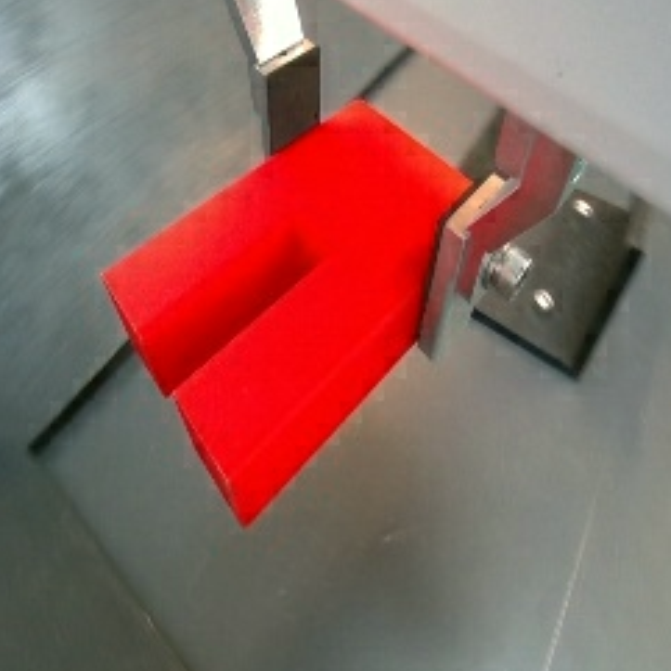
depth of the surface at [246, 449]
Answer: 10.1 cm.
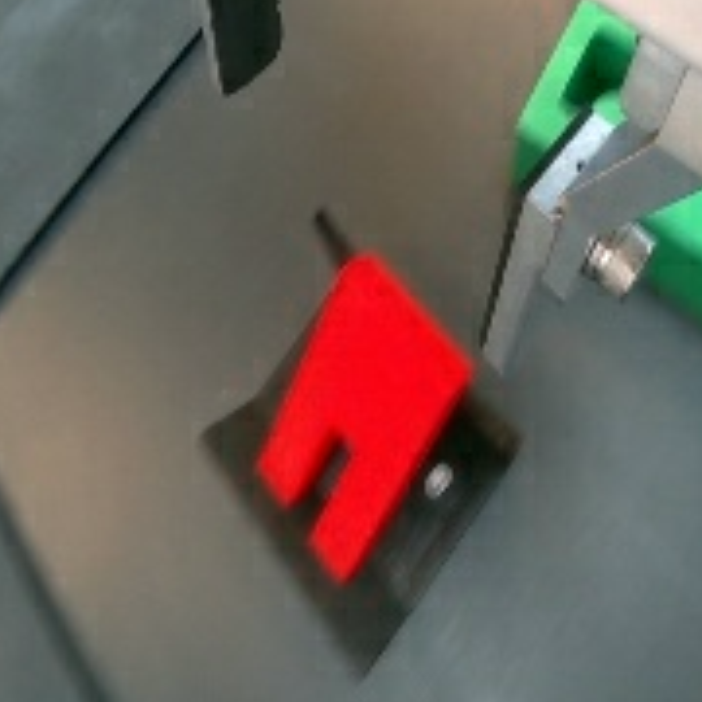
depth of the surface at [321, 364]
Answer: 28.1 cm.
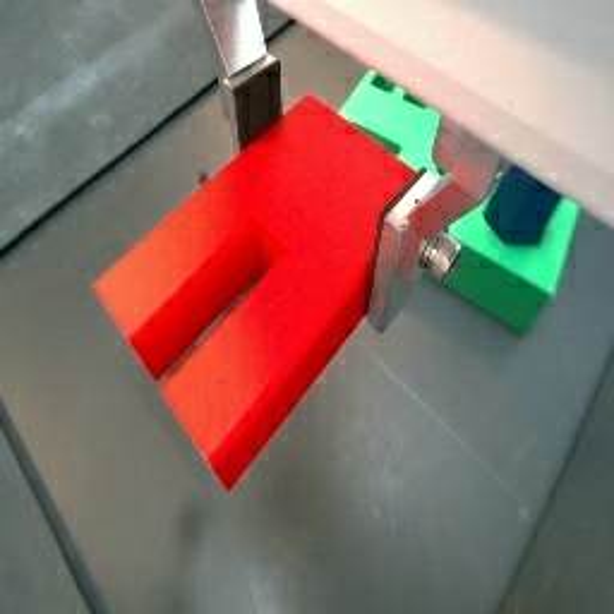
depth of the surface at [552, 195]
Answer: 27.3 cm.
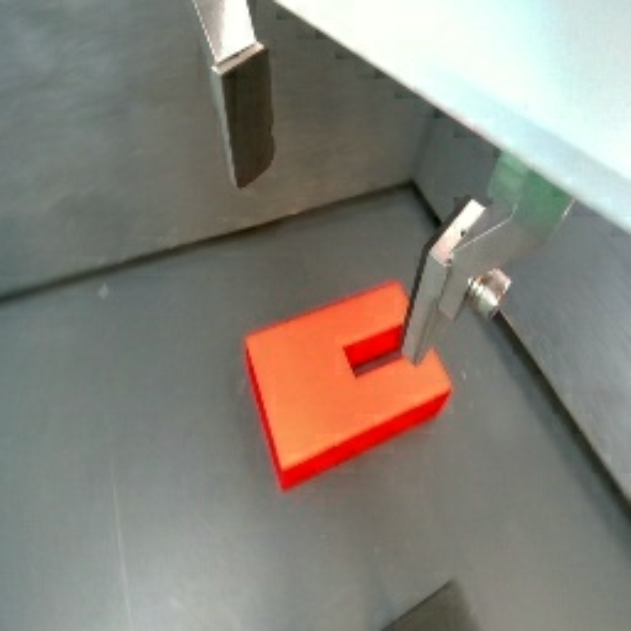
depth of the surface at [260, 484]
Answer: 20.3 cm.
